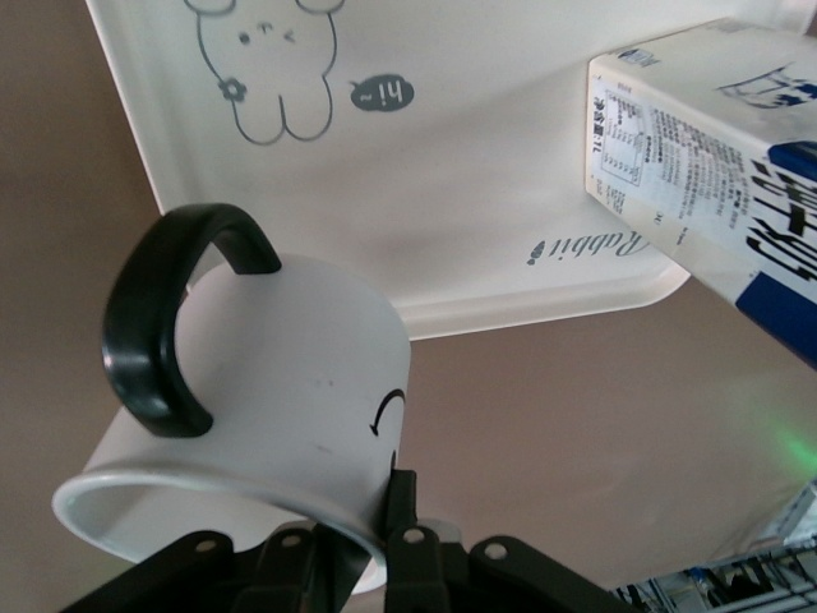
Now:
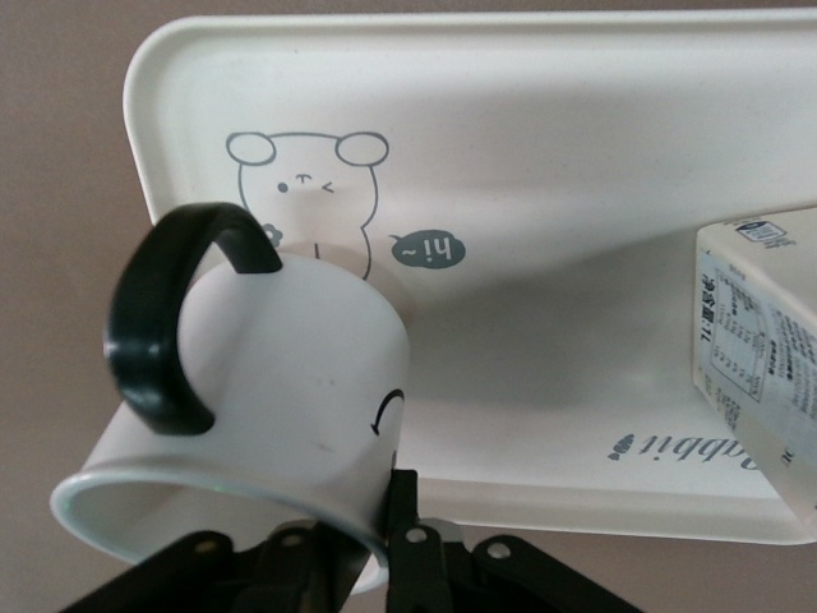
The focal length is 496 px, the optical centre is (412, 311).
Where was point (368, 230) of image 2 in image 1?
[329, 78]
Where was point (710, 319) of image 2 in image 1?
[600, 133]
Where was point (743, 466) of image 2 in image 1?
[617, 254]
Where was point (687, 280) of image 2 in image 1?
[581, 105]
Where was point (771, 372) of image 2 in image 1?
[647, 160]
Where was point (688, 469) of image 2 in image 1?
[582, 263]
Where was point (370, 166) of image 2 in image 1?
[328, 13]
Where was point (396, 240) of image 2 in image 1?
[354, 87]
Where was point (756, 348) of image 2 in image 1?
[636, 145]
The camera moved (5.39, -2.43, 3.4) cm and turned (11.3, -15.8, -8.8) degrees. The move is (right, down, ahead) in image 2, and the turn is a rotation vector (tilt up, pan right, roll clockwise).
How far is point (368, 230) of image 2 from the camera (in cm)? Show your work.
Match in image 1: (329, 78)
Lens distortion: small
With the camera's turn undone = (329, 78) rotated by (-11.3, 15.8, 8.8) degrees = (495, 190)
Shift in x = 495 - 368 = 127 px
Pixels from centre = 495 - 412 = 83 px
Depth = (focal length · move right - pixels from centre · move ahead) / shift = (496 · 5.39 - 83 · 3.4) / 127 = (2673.44 - 282.2) / 127 = 2391.24 / 127 = 18.8 cm
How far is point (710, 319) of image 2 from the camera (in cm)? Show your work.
Match in image 1: (600, 133)
Lens distortion: small
With the camera's turn undone = (600, 133) rotated by (-11.3, 15.8, 8.8) degrees = (787, 263)
Shift in x = 787 - 710 = 77 px
Pixels from centre = 787 - 412 = 375 px
Depth = (focal length · move right - pixels from centre · move ahead) / shift = (496 · 5.39 - 375 · 3.4) / 77 = (2673.44 - 1275) / 77 = 1398.44 / 77 = 18.2 cm
